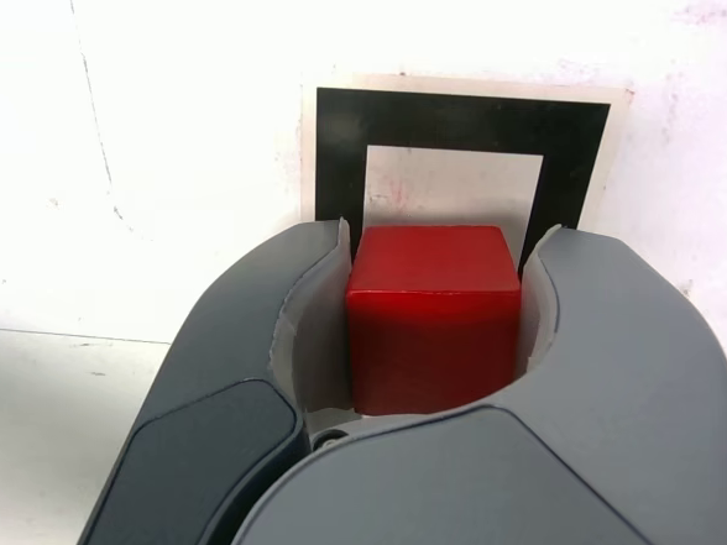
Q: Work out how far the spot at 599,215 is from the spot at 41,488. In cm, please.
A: 31.2 cm
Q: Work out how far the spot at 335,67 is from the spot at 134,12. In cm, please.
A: 6.7 cm
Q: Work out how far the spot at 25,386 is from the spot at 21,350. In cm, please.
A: 2.2 cm
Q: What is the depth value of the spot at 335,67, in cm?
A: 15.8 cm
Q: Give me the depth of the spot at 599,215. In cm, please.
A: 17.8 cm
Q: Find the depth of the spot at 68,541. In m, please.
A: 0.282 m
